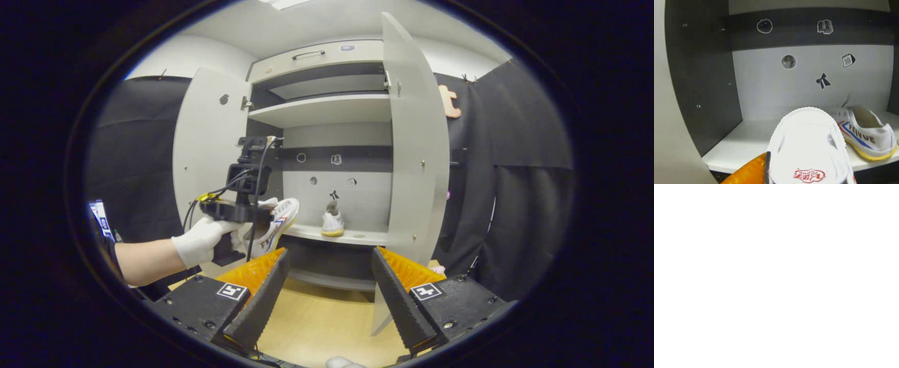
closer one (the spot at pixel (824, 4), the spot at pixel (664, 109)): The spot at pixel (664, 109)
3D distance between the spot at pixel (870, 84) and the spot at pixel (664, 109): 0.46 meters
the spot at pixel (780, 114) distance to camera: 0.42 meters
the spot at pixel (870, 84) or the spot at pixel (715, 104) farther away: The spot at pixel (870, 84)
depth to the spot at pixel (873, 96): 0.39 meters
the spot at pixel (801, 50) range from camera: 0.35 meters
